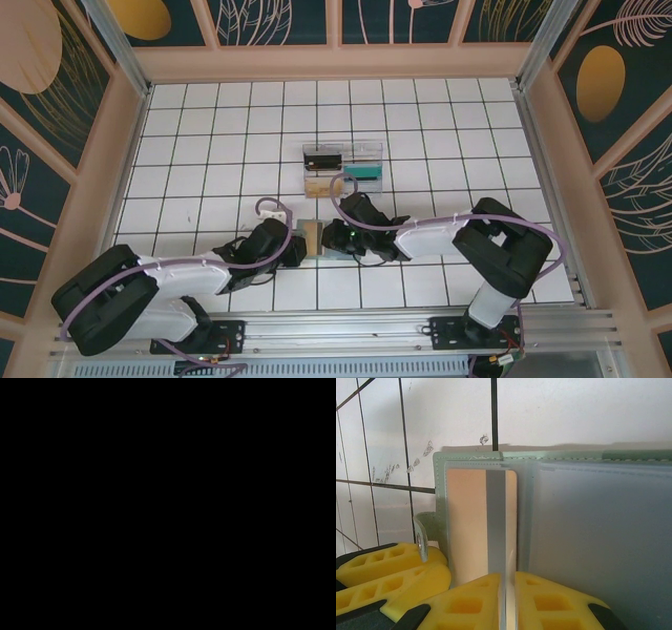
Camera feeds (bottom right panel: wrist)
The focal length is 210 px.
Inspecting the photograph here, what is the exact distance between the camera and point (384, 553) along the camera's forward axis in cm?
14.1

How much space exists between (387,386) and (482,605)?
0.641ft

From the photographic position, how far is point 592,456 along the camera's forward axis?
74 millimetres

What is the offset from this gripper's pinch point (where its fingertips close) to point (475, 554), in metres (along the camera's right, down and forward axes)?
(-0.019, -0.006, 0.028)

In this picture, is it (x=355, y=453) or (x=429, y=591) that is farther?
(x=355, y=453)

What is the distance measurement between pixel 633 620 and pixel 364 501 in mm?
299

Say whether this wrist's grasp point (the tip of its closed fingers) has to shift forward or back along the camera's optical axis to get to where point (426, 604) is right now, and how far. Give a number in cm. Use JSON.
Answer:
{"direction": "back", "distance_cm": 2.8}

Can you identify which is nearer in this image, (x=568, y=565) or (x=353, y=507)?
(x=568, y=565)

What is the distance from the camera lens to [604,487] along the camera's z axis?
73 mm

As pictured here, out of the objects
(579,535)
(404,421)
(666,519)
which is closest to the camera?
(666,519)

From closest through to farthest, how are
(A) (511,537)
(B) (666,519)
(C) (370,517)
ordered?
(B) (666,519), (A) (511,537), (C) (370,517)

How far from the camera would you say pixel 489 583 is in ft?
0.257

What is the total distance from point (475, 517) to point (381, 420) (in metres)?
0.153

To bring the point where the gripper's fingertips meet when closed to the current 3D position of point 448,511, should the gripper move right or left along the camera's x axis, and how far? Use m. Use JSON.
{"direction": "left", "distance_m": 0.038}

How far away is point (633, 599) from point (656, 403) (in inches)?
2.46

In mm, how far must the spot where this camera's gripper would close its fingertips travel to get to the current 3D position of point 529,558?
16

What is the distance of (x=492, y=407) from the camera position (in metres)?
0.102

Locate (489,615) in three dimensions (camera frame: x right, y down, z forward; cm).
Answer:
(-0.4, 3.1, 5.8)

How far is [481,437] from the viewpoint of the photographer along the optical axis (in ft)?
0.359

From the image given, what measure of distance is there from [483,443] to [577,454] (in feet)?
0.169

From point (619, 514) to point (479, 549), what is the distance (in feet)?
0.245

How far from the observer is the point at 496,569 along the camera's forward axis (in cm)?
11.1

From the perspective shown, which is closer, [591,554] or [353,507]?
[591,554]

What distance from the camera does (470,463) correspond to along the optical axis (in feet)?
0.379

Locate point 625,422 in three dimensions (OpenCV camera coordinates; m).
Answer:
(0.039, -0.027, 0.066)

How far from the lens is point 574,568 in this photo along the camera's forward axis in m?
0.085

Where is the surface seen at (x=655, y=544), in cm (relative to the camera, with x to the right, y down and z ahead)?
(4.7, 1.2, 6.4)
